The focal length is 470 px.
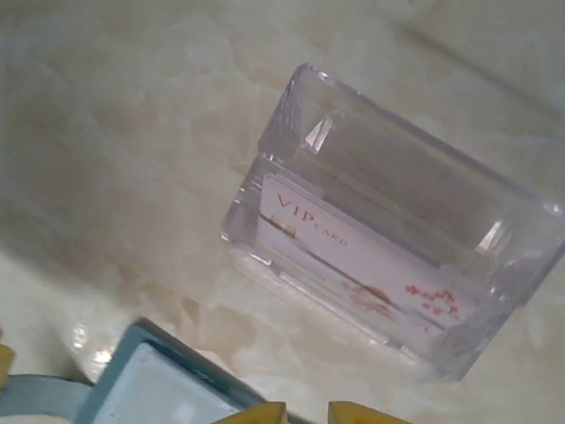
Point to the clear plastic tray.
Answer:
(425, 169)

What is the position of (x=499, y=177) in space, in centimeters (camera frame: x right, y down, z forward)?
(9.5, -1.5, 20.2)

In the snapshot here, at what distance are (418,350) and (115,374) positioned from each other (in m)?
0.144

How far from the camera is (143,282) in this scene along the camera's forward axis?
0.757 feet

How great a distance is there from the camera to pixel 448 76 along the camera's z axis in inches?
8.21

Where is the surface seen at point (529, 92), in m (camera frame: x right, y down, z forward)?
(0.107, -0.052, 0.202)

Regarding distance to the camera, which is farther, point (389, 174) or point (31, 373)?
point (31, 373)

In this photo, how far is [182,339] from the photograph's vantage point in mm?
226

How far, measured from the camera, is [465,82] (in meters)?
0.207

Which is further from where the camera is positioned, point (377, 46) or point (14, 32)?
point (14, 32)

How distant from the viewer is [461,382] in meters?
0.201

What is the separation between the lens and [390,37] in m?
0.214

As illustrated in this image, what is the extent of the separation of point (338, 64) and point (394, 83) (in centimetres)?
2.7

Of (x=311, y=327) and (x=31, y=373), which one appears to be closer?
(x=311, y=327)

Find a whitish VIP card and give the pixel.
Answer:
[353,265]

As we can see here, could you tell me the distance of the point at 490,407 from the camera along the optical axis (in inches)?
7.80

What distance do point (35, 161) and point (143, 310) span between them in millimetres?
94

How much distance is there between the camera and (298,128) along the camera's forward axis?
22.0 cm

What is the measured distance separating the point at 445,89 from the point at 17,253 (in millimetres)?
223
